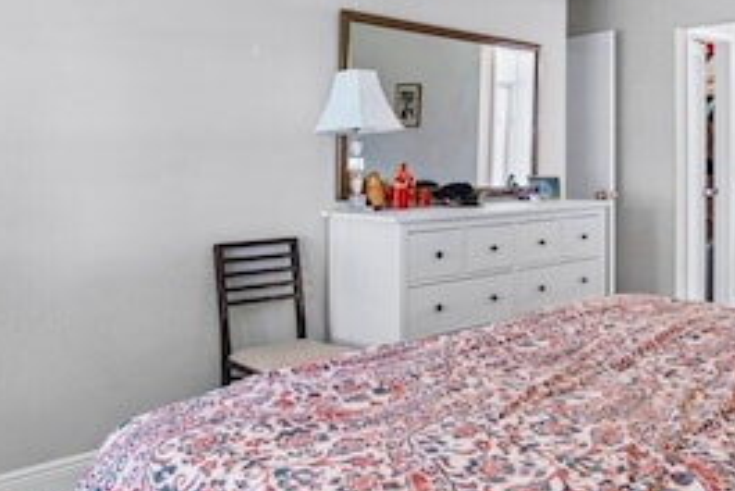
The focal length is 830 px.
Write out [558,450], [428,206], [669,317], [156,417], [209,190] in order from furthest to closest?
[428,206] → [209,190] → [669,317] → [156,417] → [558,450]

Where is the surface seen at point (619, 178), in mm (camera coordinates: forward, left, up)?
(5647, -1759, 472)

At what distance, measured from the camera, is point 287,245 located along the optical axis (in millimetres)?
3634

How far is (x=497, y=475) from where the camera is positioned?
4.41ft

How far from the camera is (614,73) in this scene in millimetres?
5463

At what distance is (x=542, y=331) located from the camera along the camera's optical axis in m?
2.35

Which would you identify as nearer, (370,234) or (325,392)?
(325,392)

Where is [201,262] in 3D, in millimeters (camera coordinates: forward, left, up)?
(3381, 663, -56)

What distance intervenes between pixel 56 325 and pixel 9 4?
3.73ft

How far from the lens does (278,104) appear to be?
3.56m

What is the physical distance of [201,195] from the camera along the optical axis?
336 cm

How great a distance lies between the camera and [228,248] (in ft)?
11.3

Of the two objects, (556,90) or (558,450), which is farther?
(556,90)

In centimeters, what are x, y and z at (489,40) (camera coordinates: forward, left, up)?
(437, -67, 112)

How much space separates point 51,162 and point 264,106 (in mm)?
926

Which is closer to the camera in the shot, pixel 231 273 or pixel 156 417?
pixel 156 417

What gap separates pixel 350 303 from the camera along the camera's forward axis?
3.70 meters

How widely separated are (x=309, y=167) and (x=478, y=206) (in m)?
0.93

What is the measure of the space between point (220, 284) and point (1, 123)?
101cm

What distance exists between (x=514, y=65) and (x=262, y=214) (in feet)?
6.08

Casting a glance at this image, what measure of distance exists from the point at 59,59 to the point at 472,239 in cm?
186

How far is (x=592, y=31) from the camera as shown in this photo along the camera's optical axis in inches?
225

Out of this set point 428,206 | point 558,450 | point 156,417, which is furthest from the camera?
point 428,206
